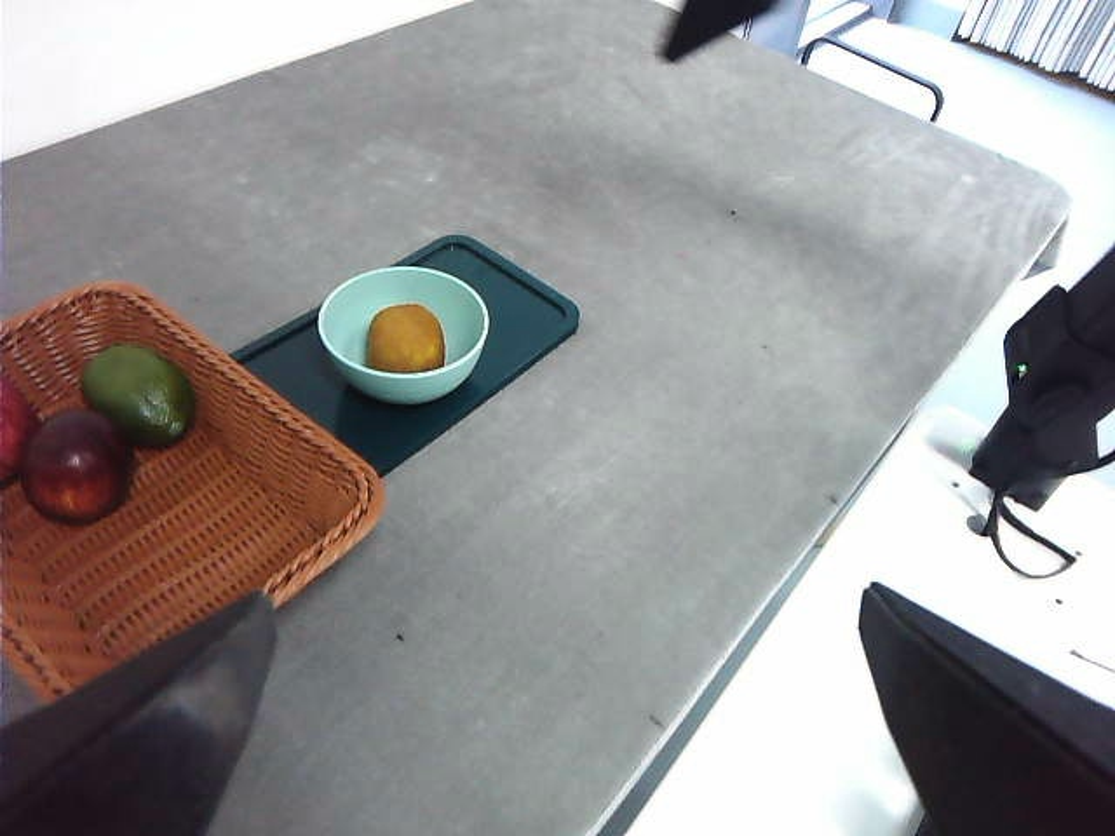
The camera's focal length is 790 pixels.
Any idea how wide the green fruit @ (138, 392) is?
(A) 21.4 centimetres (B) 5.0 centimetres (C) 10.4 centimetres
B
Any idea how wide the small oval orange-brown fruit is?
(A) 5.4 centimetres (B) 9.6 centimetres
A
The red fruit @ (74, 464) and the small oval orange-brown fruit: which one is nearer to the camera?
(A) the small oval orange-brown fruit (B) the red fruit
B
